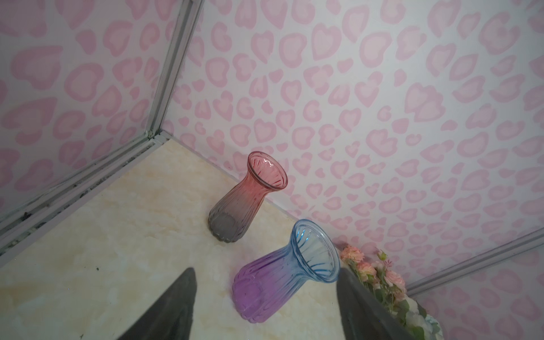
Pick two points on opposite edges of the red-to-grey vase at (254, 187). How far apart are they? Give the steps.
Actual size: about 22.7 cm
Opposite edges: (219, 240), (275, 159)
Size in pixels = sqrt((275 - 219)^2 + (240 - 159)^2) = 98 px
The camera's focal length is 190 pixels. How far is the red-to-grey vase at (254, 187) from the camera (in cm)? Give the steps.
Depth = focal length * actual size / size in pixels = 190 * 22.7 / 98 = 44.0 cm
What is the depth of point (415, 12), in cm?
41.9
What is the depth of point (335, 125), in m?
0.56
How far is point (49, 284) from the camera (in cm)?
27.3
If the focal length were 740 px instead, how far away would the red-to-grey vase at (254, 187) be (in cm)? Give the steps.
Depth = focal length * actual size / size in pixels = 740 * 22.7 / 98 = 171.4 cm
